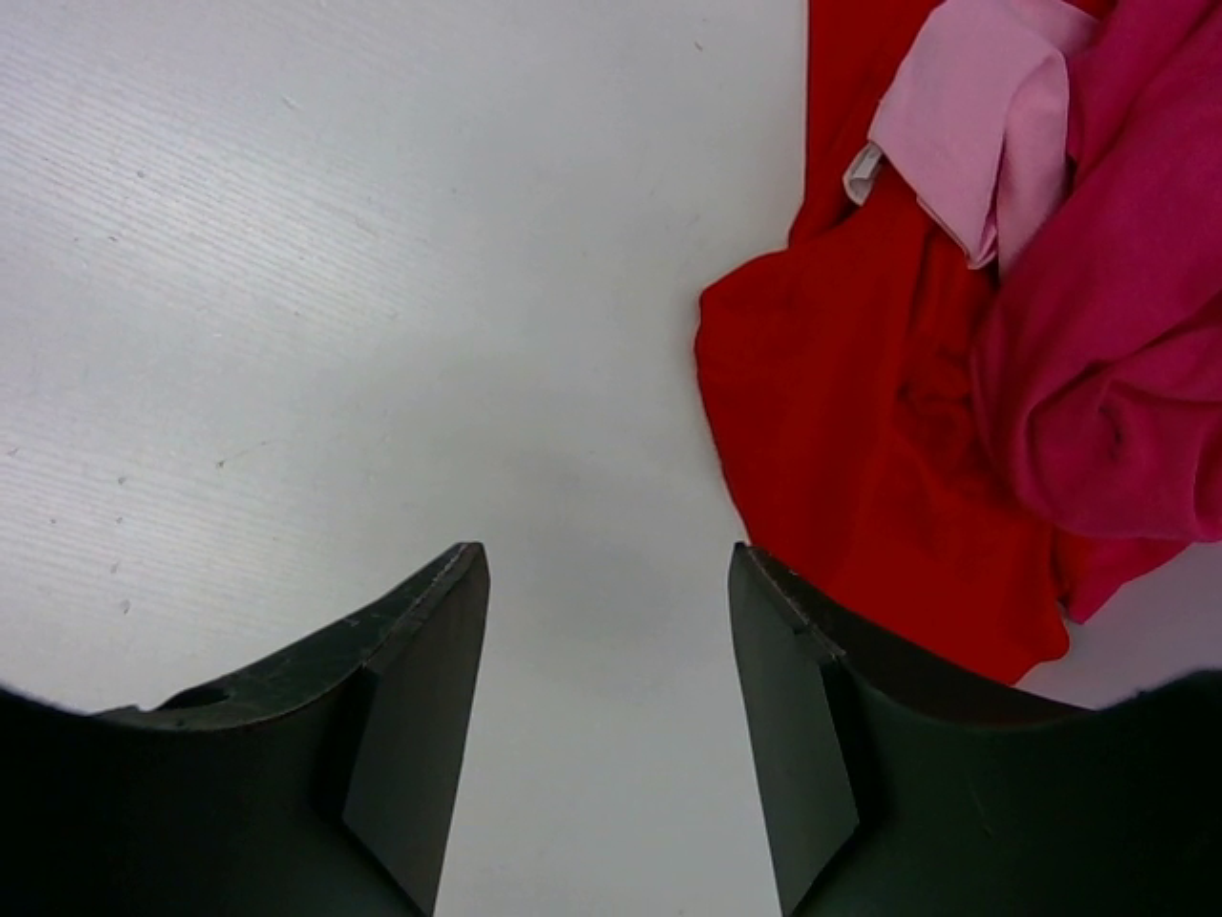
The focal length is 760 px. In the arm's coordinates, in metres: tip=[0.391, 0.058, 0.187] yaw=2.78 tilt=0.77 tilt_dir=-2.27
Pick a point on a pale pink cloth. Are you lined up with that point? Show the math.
Pale pink cloth: at (974, 113)
Going straight down, the gripper lands at: (481, 446)
Error right in the image ≈ 0.176 m
Error up in the image ≈ 0.128 m
Image right, in the arm's axes = (cos(yaw), sin(yaw)) = (cos(2.78), sin(2.78)) = (-0.935, 0.354)
Image up, in the arm's axes = (-sin(yaw), cos(yaw)) = (-0.354, -0.935)
Move = error right × image right + error up × image up = 0.176 × (-0.935, 0.354) + 0.128 × (-0.354, -0.935) = (-0.210, -0.057) m
Goal = tip + move = (0.391, 0.058) + (-0.210, -0.057) = (0.181, 0.001) m
Length of the move = √((-0.210)² + (-0.057)²) = 0.218 m
Lined up (within 0.02 m)? 0.218 ≥ 0.02, so no
